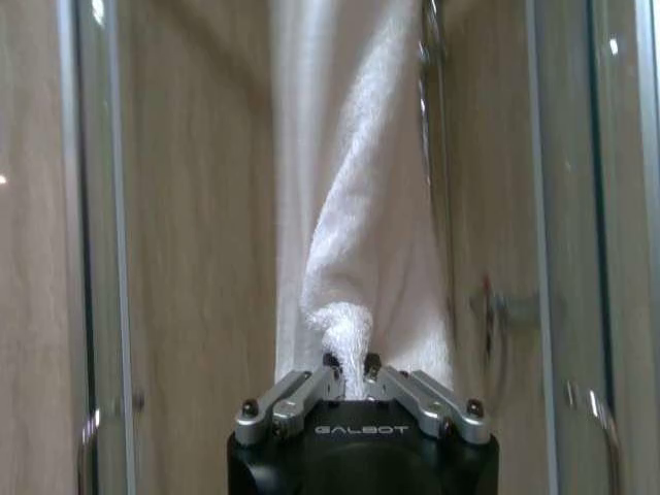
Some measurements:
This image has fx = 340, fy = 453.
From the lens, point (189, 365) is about 68.2 centimetres away.
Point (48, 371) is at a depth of 54.1 centimetres.
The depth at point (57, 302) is 55.6 centimetres.
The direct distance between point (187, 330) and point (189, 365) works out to 5.4 centimetres.
